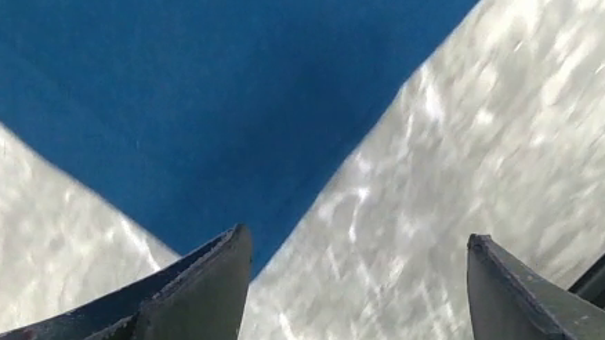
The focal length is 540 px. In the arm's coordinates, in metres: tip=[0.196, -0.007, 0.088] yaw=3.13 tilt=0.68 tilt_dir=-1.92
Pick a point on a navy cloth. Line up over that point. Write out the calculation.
Navy cloth: pixel (192, 21)
Going straight down, the gripper lands at: (316, 176)
Offset right in the image ~ -0.045 m
Offset up in the image ~ 0.062 m
Image right, in the arm's axes = (cos(yaw), sin(yaw)) = (cos(3.13), sin(3.13)) = (-1.000, 0.012)
Image up, in the arm's axes = (-sin(yaw), cos(yaw)) = (-0.012, -1.000)
Move = offset right * image right + offset up * image up = -0.045 * (-1.000, 0.012) + 0.062 * (-0.012, -1.000) = (0.044, -0.063) m
Goal = tip + move = (0.196, -0.007) + (0.044, -0.063) = (0.240, -0.070) m
Distance to move = sqrt(0.044**2 + (-0.063)**2) = 0.077 m
Lined up already (within 0.02 m)? 0.077 >= 0.02, so no
